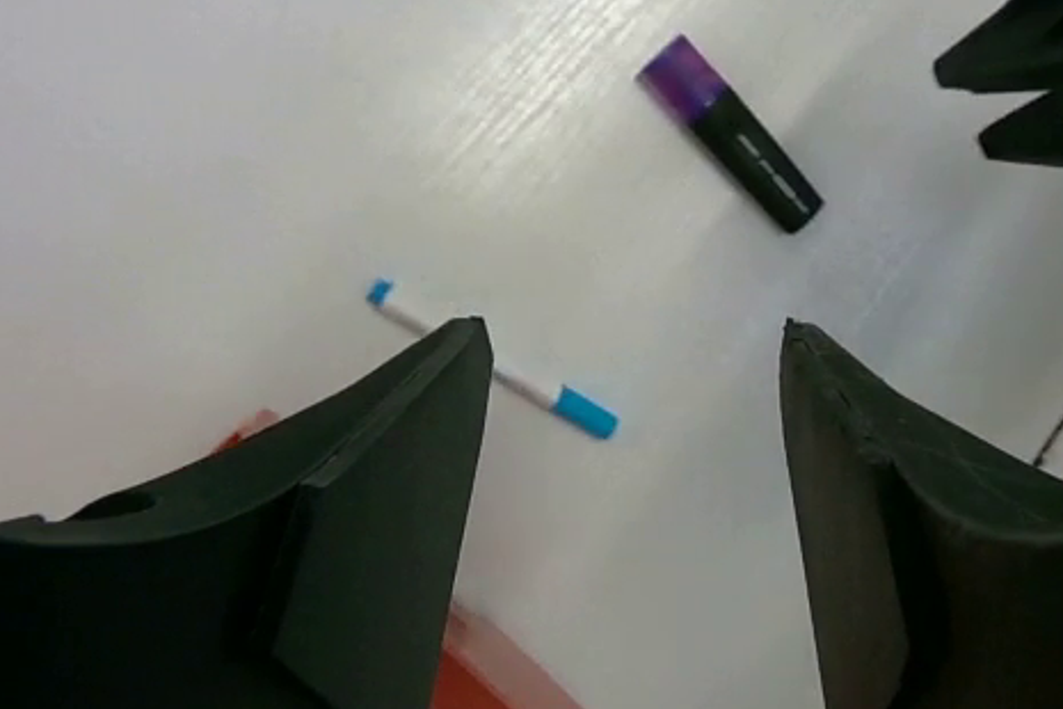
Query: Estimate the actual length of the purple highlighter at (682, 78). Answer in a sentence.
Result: The real-world length of the purple highlighter at (682, 78) comes to approximately 4.0 inches.
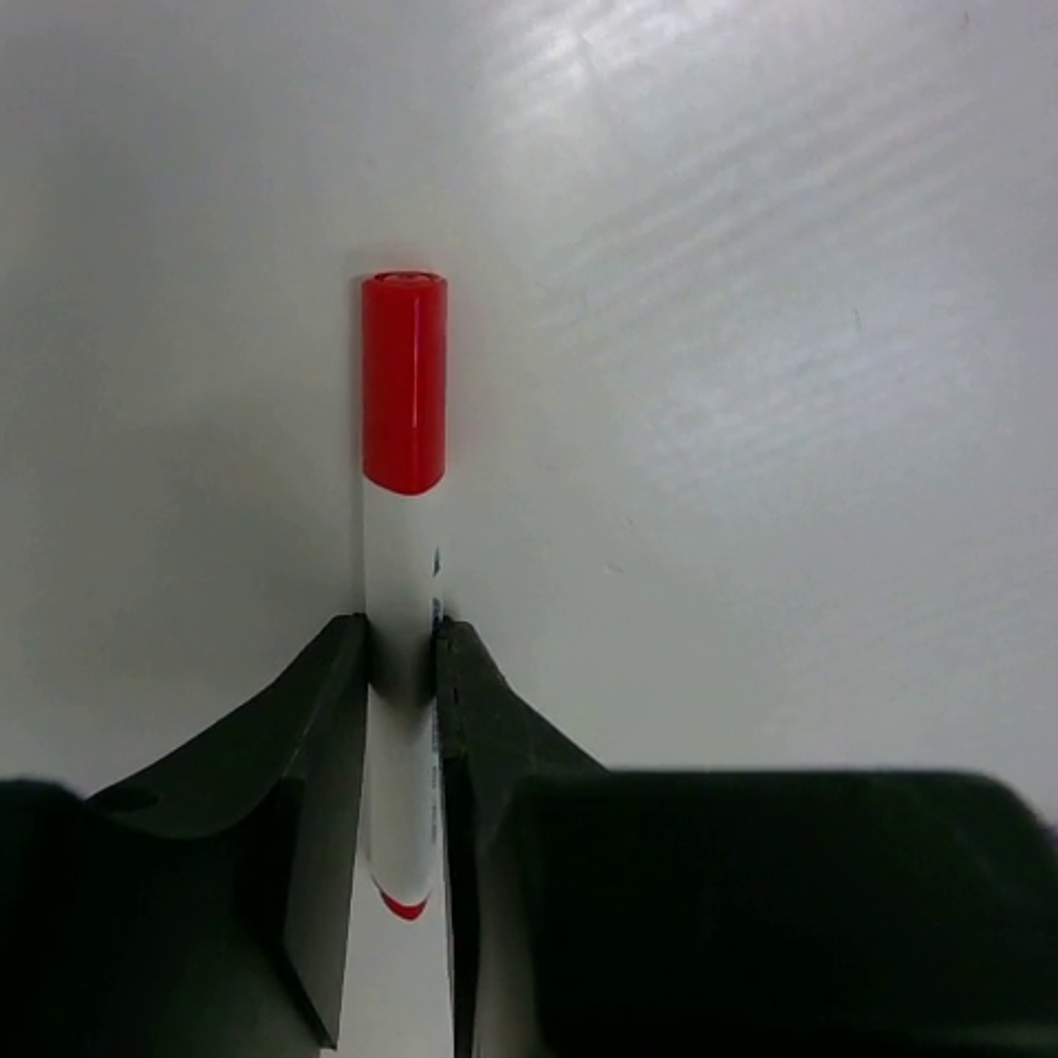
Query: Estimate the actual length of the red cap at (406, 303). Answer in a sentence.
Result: The real-world length of the red cap at (406, 303) comes to approximately 1.2 inches.
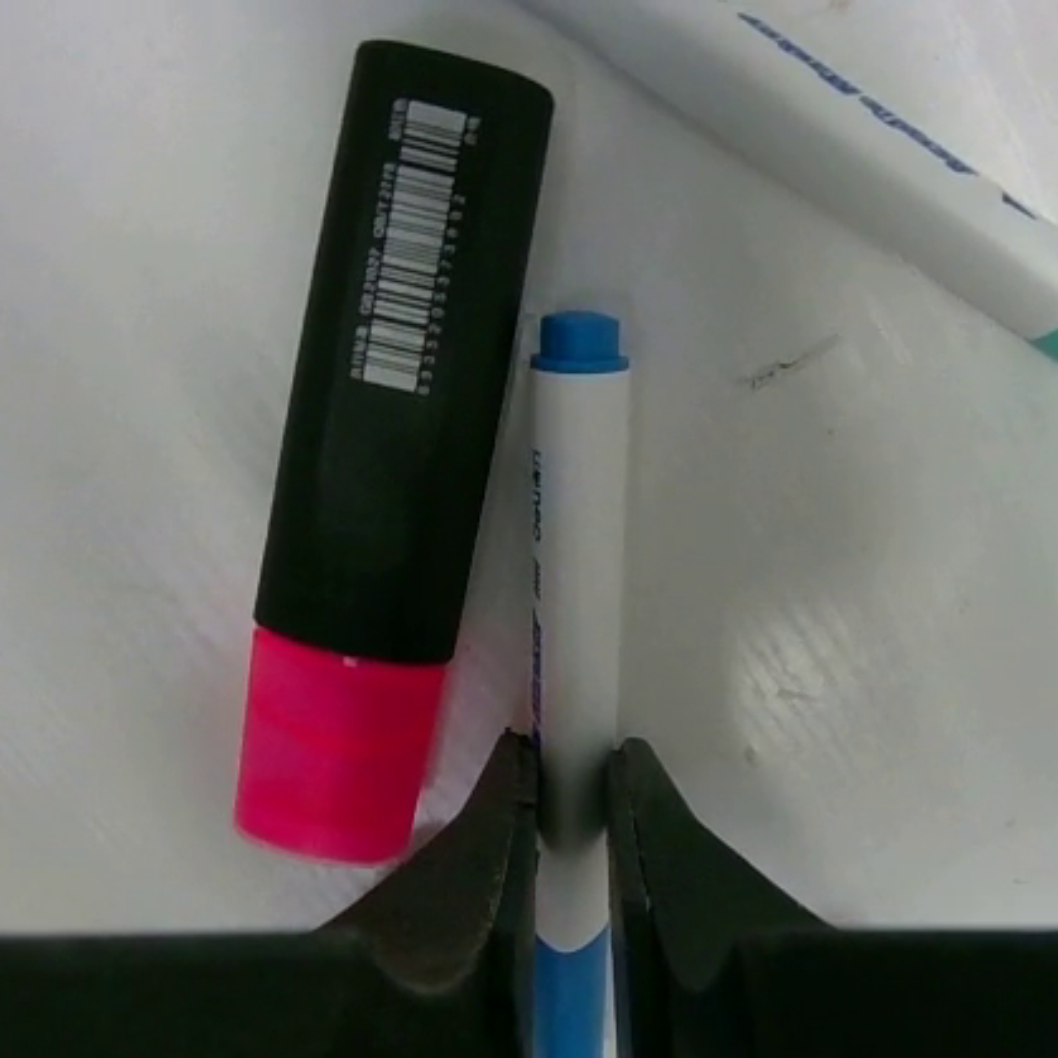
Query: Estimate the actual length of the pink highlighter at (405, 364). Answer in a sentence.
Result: The real-world length of the pink highlighter at (405, 364) comes to approximately 4.1 inches.
